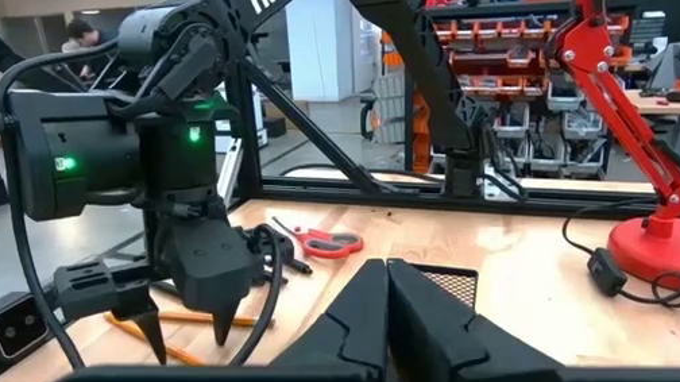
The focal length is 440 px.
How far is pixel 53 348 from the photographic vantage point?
1.300ft

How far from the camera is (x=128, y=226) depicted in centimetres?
283.2

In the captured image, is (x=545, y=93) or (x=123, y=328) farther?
(x=545, y=93)

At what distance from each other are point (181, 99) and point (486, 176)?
1.678 feet

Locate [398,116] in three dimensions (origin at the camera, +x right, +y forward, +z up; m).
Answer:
(0.367, 2.751, 0.462)

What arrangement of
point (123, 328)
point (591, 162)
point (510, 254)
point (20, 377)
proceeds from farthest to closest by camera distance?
point (591, 162) > point (510, 254) > point (123, 328) > point (20, 377)

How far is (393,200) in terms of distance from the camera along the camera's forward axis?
0.689 meters

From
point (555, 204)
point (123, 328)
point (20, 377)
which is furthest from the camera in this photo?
point (555, 204)

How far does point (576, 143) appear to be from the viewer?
2059 millimetres

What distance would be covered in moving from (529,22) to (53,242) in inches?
115.08

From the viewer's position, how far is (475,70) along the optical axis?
2263 mm

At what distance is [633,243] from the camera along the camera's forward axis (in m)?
0.475

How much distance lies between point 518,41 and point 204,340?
82.86 inches

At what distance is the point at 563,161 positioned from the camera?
2.039 metres

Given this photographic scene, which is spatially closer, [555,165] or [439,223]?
[439,223]

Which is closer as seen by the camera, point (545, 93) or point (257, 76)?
point (257, 76)

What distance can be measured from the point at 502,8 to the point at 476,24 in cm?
13.8

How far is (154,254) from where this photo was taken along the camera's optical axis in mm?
313

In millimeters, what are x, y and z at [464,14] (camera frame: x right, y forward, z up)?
(611, 2158, 865)

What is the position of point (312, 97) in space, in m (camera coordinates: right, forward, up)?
(-0.321, 5.116, 1.078)

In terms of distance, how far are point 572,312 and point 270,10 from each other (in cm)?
38.0

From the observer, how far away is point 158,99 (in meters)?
0.266

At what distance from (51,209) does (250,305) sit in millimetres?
244
